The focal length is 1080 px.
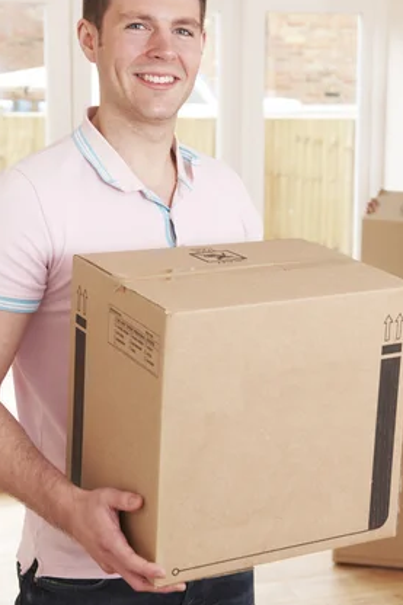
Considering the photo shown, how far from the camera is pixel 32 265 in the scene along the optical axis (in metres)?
1.22

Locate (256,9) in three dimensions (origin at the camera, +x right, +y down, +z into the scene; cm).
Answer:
(21, -112, 412)

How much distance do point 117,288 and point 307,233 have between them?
3.33 meters

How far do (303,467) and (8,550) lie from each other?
2.58 metres

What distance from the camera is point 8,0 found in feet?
12.8

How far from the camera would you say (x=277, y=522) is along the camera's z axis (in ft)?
3.74

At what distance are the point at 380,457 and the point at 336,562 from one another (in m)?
2.30

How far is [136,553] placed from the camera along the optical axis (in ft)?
3.63

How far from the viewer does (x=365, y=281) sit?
115cm

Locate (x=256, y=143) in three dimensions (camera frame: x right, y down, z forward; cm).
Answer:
(21, -62, 420)

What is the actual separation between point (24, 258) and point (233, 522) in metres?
0.37

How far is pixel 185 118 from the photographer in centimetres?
414

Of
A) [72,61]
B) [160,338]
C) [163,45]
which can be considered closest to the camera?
[160,338]

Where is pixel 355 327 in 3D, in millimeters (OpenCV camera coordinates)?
(161, 27, 1125)

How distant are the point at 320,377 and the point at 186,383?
156 millimetres

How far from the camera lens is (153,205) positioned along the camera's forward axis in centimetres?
134

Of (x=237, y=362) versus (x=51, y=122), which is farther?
(x=51, y=122)

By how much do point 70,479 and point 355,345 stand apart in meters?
0.36

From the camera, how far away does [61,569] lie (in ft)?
4.26

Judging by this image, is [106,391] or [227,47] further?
[227,47]

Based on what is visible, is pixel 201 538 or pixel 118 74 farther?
pixel 118 74

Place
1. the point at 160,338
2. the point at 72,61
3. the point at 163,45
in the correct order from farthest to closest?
1. the point at 72,61
2. the point at 163,45
3. the point at 160,338

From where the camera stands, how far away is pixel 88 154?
1.30 m
